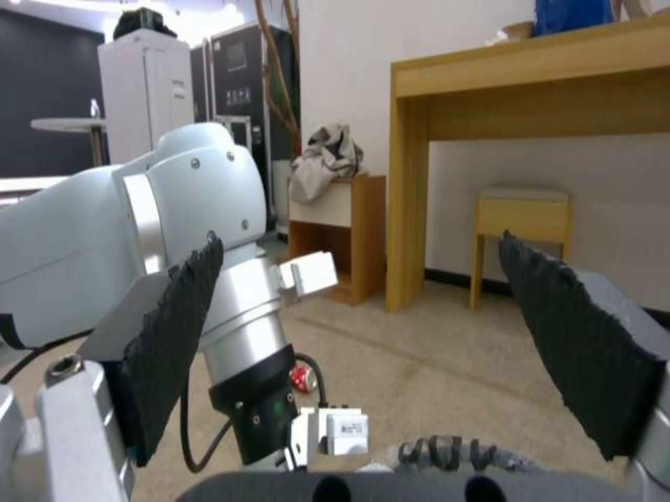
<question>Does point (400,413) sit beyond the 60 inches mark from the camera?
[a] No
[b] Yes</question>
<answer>a</answer>
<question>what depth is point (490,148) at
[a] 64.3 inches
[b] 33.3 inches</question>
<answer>a</answer>
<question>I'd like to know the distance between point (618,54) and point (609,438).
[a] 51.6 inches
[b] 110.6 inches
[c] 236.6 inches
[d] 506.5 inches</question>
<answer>a</answer>
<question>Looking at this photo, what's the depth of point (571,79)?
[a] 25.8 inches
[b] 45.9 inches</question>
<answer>b</answer>
